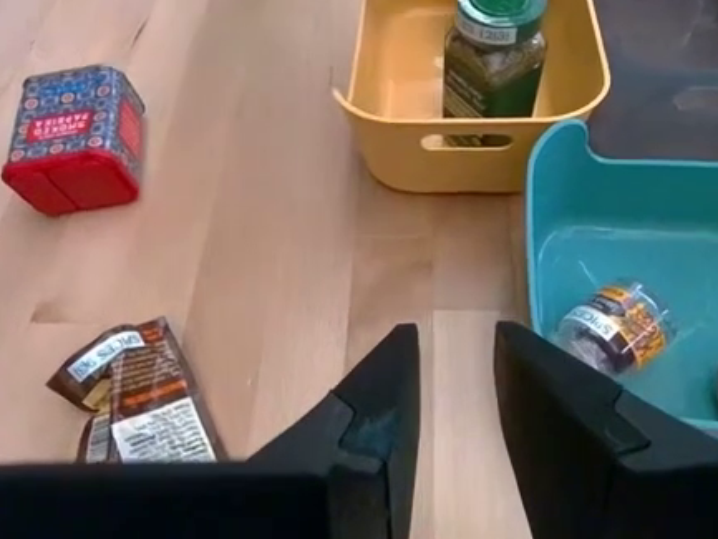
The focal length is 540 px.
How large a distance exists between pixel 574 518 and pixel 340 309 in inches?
9.77

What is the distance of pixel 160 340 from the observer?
29.7 cm

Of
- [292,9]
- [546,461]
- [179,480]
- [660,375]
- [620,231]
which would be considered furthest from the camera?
[292,9]

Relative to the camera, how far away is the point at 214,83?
16.63 inches

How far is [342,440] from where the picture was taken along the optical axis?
6.2 cm

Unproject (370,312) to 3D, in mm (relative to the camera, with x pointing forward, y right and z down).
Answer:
(310, 7, 25)

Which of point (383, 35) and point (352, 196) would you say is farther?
point (383, 35)

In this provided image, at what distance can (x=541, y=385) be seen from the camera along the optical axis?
78 millimetres

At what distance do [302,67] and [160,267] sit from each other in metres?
0.193

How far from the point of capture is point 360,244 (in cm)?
33.4

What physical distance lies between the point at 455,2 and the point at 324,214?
0.216m

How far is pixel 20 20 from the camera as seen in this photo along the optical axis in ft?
1.609

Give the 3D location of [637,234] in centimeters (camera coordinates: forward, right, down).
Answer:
(30.8, 16.7, -2.1)

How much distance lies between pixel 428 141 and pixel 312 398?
0.508ft

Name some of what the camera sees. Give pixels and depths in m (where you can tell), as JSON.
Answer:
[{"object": "teal tray", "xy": [602, 209], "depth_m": 0.305}, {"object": "green-capped jar", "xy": [493, 43], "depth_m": 0.264}, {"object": "yellow tray", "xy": [370, 75]}]

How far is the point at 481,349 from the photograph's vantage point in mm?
291

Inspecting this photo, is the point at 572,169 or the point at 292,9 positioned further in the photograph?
the point at 292,9

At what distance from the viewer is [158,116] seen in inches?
16.20
